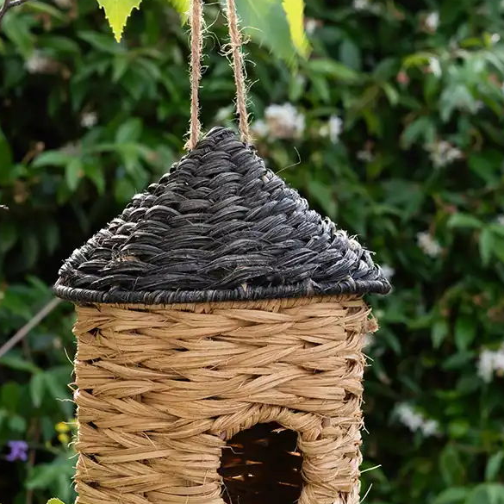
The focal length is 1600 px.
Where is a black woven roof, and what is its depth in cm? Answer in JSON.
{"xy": [218, 239], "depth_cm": 69.9}
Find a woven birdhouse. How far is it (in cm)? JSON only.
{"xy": [222, 406], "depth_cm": 70.3}
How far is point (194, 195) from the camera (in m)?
0.720
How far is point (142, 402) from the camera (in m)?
0.712
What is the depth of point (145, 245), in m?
0.704
